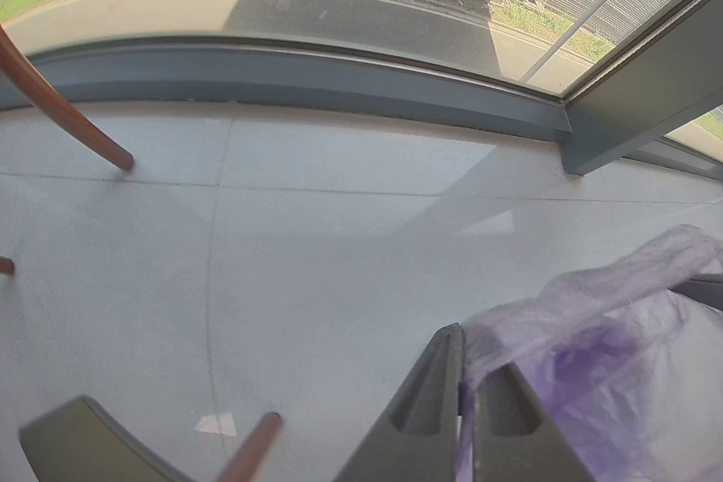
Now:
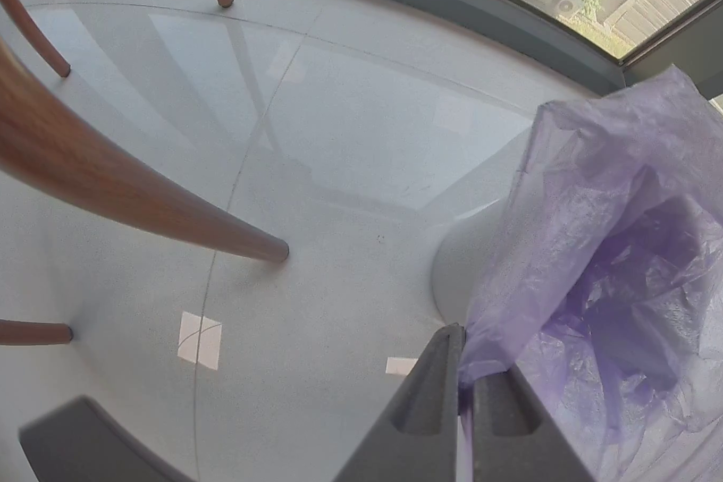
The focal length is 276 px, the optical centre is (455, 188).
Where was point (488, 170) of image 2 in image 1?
[439, 282]
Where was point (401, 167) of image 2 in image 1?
[354, 311]
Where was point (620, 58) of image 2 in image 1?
[560, 94]
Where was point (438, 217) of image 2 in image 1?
[402, 346]
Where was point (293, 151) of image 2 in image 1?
[249, 327]
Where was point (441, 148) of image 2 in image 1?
[388, 277]
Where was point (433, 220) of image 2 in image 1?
[398, 351]
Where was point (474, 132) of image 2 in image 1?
[417, 246]
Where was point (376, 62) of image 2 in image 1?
[297, 200]
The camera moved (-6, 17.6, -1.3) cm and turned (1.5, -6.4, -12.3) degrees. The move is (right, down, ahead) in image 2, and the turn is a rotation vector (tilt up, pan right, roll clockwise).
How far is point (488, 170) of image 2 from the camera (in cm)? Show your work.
Same point in image 1: (439, 282)
Lens distortion: small
With the camera's turn undone = (439, 282) rotated by (-1.5, 6.4, 12.3) degrees = (449, 287)
Shift in y = 287 - 170 = 117 px
Pixels from centre = 287 - 188 = 99 px
Depth = (focal length * move down - pixels from centre * move ahead) / shift = (276 * 17.6 - 99 * (-1.3)) / 117 = (4857.6 - (-128.7)) / 117 = 4986.3 / 117 = 42.6 cm
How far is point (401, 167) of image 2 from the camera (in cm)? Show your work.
Same point in image 1: (354, 311)
Lens distortion: too large to triangulate
Depth by eye ≈ 36.8 cm
